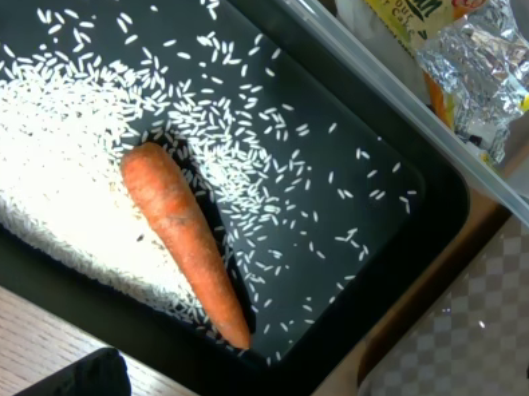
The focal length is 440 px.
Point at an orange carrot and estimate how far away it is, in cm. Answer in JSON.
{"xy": [154, 181], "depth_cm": 21.8}
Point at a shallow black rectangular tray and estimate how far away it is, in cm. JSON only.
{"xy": [261, 391], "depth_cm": 28.3}
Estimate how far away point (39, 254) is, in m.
0.243
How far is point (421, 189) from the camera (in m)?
0.271
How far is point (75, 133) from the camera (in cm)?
23.0
